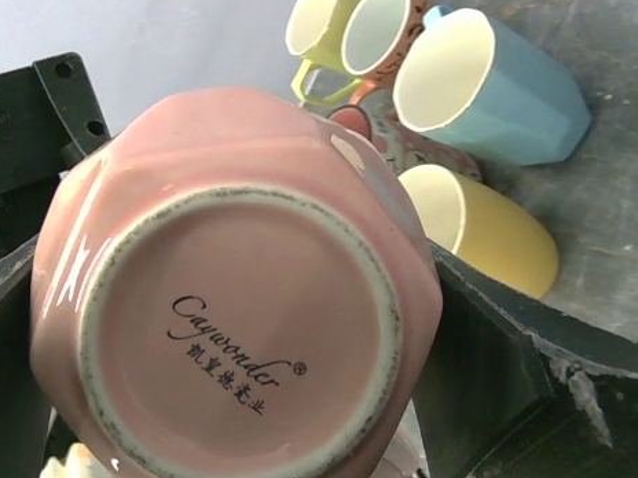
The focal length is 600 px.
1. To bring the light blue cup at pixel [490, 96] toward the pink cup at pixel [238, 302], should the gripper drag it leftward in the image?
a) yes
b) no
a)
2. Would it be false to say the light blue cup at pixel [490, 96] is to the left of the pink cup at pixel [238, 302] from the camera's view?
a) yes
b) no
a)
